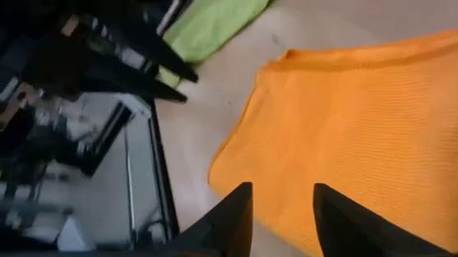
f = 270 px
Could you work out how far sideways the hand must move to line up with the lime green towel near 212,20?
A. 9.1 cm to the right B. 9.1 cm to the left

B.

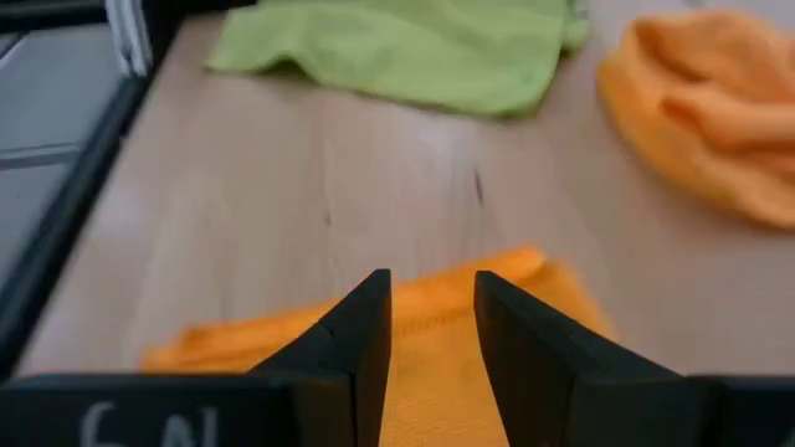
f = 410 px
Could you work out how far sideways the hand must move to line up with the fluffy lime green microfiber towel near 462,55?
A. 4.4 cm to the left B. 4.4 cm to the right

B.

